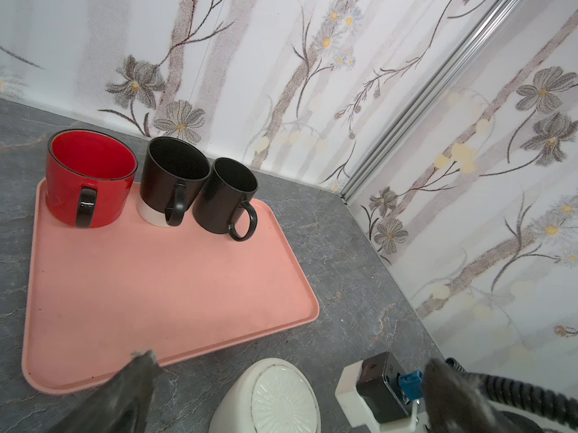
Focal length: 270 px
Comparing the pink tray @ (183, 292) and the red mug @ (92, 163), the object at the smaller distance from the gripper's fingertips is the pink tray.
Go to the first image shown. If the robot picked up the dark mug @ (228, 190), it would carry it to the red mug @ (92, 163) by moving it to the left in the frame.
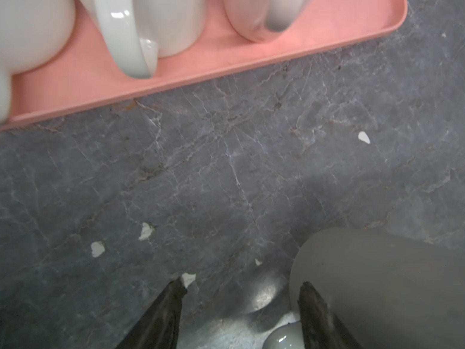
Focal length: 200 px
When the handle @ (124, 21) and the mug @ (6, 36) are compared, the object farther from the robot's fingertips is the mug.
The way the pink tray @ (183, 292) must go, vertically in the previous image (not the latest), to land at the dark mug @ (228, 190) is up.
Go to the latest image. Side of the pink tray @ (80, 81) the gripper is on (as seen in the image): right
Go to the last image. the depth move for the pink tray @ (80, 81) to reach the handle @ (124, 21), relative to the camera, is closer
